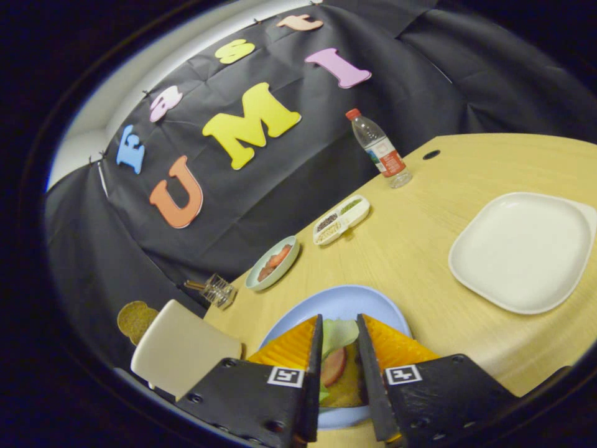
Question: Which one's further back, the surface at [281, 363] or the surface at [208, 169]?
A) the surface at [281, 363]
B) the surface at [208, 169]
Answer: B

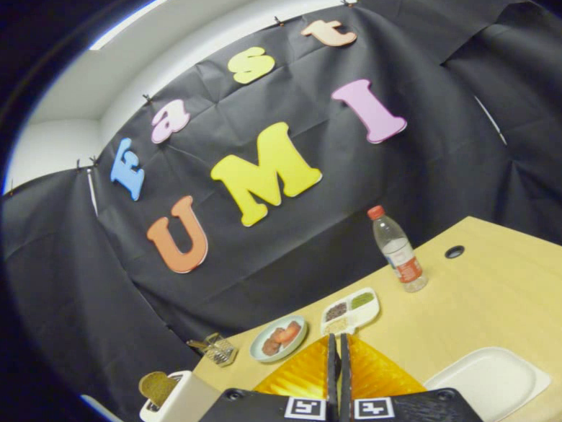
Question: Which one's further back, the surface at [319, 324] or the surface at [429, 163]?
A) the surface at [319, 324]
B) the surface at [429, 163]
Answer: B

